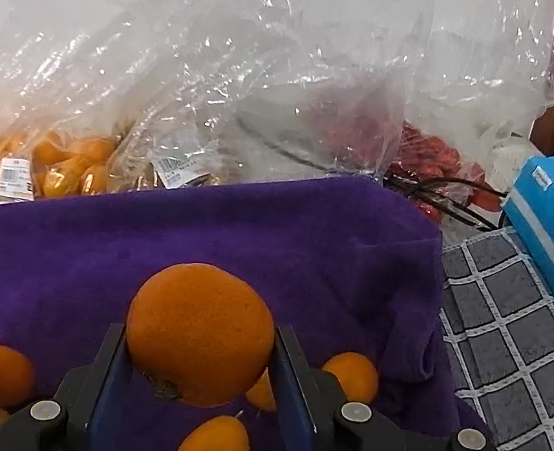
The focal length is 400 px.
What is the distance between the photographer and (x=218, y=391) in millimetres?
101

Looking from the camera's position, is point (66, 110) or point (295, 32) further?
point (66, 110)

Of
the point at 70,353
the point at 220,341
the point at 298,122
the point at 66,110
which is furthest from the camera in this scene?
the point at 66,110

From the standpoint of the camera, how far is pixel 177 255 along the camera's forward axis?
0.266 m

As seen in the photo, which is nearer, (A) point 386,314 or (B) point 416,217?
(A) point 386,314

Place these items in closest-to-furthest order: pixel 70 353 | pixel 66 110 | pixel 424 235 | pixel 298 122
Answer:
pixel 70 353, pixel 424 235, pixel 298 122, pixel 66 110

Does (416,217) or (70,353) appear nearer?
(70,353)

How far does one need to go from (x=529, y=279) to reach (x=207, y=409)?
229mm

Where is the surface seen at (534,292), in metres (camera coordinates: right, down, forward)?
(0.182, 0.044, 0.233)

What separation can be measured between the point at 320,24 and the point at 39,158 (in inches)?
10.29

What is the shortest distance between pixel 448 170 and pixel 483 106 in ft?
0.298

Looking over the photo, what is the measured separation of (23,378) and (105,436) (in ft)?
0.461

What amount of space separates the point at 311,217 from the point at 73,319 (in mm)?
173

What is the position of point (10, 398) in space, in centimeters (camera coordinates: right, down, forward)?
(-13.6, 9.3, 16.0)

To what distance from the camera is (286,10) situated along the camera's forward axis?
16.9 cm

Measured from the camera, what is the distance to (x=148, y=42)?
0.292 metres

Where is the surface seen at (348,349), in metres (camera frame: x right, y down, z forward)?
(0.042, 0.068, 0.215)

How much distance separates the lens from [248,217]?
27.8cm

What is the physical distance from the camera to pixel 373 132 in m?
0.285

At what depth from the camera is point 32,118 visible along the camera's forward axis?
0.297 metres

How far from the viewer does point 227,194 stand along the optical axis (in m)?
0.274

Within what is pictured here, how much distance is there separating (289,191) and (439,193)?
12.6cm

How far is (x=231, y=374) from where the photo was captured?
0.100 m
